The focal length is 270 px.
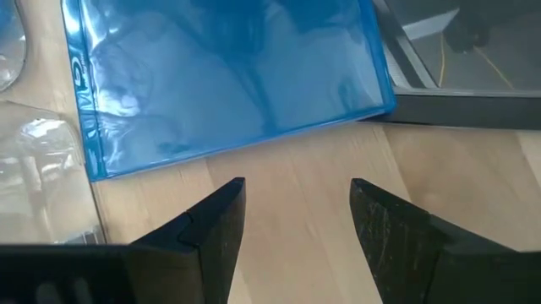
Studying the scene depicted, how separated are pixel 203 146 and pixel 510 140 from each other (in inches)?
5.65

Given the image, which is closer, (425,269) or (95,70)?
(425,269)

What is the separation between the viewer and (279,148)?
0.470 feet

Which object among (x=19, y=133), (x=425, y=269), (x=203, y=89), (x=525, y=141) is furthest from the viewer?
(x=19, y=133)

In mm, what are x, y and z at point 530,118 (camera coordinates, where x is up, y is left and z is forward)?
(14, -109, 113)

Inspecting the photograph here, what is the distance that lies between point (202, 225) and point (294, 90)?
0.292 feet

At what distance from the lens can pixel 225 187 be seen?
0.317 ft

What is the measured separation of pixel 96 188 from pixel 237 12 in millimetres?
139

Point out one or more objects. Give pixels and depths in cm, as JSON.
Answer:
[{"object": "case", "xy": [229, 77], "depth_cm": 14.6}]

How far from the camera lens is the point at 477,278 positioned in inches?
1.91

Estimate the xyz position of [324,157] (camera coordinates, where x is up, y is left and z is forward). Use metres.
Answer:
(-0.003, -0.027, 0.137)

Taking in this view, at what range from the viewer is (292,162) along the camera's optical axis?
0.141 meters

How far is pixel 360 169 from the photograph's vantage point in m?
0.132

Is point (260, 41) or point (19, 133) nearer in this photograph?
point (260, 41)

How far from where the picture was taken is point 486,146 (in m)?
0.118

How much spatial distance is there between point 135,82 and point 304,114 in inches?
4.02

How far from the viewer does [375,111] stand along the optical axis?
0.127 metres

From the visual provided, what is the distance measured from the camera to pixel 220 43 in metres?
0.148
